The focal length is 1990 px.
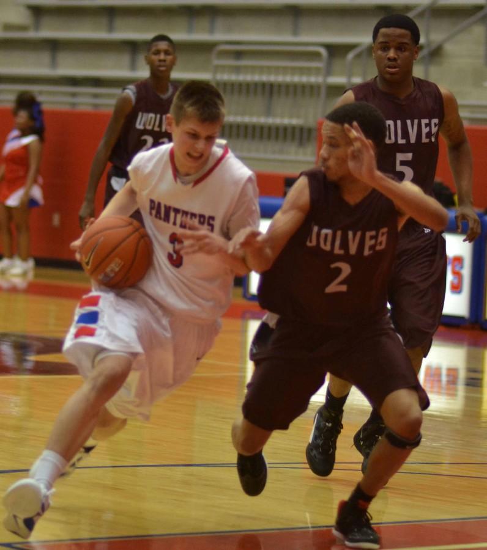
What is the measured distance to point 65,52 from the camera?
2949 cm

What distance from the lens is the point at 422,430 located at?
1035cm

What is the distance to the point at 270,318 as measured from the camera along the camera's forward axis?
7.16 meters

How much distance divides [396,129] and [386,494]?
5.65ft

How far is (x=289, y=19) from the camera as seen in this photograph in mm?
26167

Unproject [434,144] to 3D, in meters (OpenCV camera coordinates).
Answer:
(0.85, -0.58, 8.88)

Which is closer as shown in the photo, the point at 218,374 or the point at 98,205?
the point at 218,374

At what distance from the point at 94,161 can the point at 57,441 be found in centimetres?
686

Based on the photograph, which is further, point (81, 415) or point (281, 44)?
point (281, 44)

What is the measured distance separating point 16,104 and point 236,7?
4408 mm

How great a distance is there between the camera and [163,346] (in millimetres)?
7002

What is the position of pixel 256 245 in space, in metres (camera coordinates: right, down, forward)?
(0.04, -0.10, 6.50)

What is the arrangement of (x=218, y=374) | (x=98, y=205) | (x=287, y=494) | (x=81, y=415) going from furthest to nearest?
(x=98, y=205) > (x=218, y=374) > (x=287, y=494) > (x=81, y=415)

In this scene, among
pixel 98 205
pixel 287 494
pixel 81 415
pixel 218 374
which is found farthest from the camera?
pixel 98 205

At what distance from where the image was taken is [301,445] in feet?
31.2

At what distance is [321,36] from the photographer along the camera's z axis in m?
25.3

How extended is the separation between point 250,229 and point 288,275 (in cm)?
53

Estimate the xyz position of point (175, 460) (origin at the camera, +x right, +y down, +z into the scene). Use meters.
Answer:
(-0.29, 0.79, 8.43)

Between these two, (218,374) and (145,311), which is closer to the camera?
(145,311)

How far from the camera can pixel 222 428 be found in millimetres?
9782

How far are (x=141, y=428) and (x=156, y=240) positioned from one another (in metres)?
2.60

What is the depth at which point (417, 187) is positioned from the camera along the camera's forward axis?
6.80 m

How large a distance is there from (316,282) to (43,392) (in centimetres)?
439
